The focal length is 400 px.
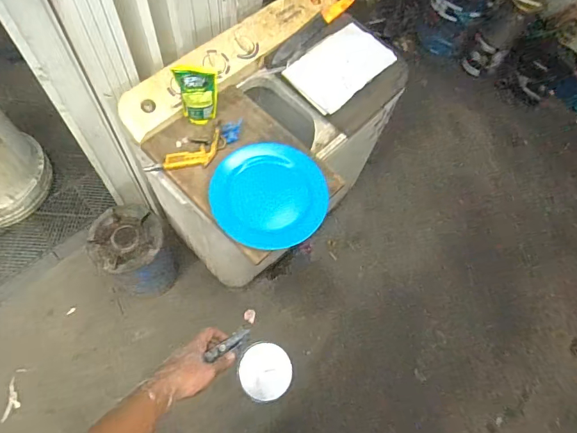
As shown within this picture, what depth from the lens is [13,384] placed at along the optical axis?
132.9 cm

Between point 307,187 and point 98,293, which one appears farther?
point 98,293

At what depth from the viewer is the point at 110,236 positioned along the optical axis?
3.980ft

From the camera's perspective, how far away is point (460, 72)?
6.874 feet

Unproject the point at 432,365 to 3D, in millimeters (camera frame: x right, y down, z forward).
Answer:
(520, 538, 1531)

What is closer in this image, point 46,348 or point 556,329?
point 46,348

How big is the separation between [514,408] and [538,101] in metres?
1.354

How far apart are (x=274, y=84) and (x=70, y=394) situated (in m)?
1.224

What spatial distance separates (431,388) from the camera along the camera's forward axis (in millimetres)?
1500

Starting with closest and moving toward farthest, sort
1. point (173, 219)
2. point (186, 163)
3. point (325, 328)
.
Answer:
point (186, 163)
point (173, 219)
point (325, 328)

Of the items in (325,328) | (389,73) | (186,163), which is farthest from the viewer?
(325,328)

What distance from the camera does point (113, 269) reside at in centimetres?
119.1

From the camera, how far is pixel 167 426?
1.379 metres

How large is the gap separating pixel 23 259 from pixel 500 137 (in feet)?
7.262

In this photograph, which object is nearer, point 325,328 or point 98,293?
point 98,293

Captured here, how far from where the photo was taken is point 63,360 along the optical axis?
138.8cm

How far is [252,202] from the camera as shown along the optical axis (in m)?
0.847

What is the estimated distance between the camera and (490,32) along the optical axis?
6.269 ft

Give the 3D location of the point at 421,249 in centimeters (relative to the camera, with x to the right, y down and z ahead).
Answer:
(52.8, 12.9, 166.0)

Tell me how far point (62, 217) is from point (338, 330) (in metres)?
1.192

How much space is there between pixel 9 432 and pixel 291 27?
158.5cm

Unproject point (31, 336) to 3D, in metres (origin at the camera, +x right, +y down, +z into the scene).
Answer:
(-0.925, 0.429, 1.430)

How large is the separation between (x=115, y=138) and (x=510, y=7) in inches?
70.12
